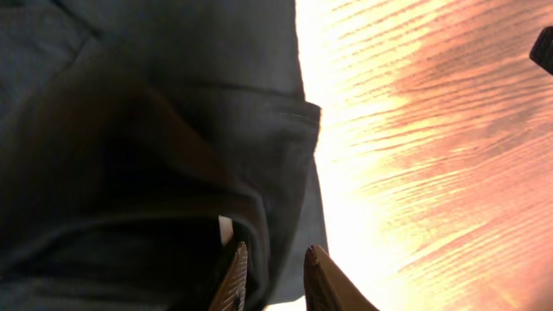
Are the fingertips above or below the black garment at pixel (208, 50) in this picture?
In the picture, the fingertips are below the black garment at pixel (208, 50).
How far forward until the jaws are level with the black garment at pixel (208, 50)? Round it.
12cm in the pointing direction.
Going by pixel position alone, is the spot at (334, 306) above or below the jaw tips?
In the camera image, the spot at (334, 306) is below the jaw tips.
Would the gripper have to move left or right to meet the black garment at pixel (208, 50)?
Easy: left.
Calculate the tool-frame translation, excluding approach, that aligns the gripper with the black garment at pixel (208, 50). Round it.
Move the gripper 4cm left and 5cm up.
